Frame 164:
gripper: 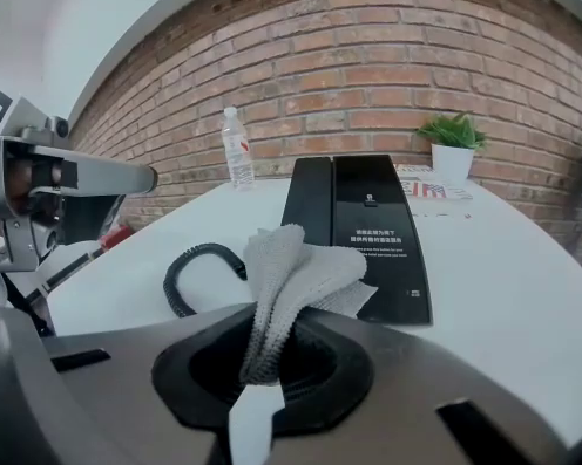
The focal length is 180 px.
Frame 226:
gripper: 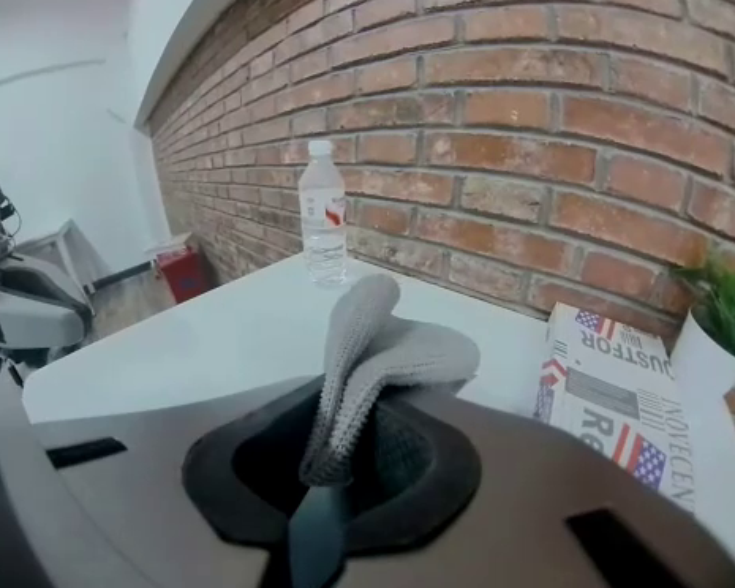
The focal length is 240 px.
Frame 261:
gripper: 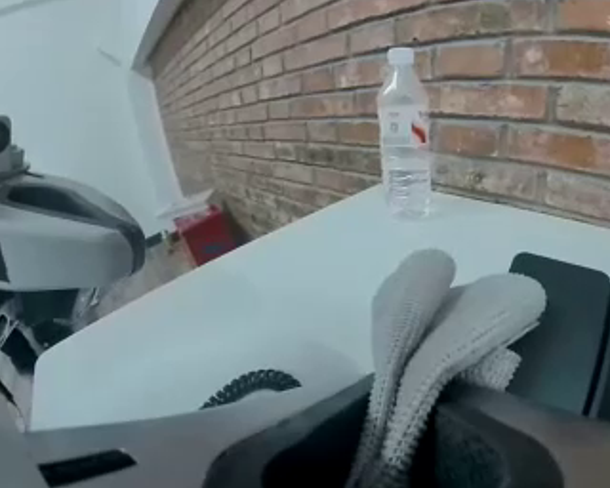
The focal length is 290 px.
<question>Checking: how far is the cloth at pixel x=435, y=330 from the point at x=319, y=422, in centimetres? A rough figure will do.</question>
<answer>5 centimeters</answer>
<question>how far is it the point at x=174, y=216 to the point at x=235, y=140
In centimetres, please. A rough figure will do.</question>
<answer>52 centimeters</answer>
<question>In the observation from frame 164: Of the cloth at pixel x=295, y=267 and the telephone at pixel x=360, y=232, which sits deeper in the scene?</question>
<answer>the telephone</answer>
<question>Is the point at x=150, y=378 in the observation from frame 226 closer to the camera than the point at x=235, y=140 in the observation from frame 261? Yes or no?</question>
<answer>yes</answer>
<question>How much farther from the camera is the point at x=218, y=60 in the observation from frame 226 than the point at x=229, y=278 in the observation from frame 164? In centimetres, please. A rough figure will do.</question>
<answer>27 centimeters</answer>
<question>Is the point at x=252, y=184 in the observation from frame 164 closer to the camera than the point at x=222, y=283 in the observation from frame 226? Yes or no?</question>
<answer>yes</answer>
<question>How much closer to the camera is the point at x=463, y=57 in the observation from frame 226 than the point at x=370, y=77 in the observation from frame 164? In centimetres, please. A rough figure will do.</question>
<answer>13 centimeters</answer>
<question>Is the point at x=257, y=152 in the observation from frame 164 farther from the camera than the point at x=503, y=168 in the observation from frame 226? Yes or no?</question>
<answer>yes</answer>
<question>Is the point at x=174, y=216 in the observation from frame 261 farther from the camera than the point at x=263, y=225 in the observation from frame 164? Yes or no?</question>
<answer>yes</answer>
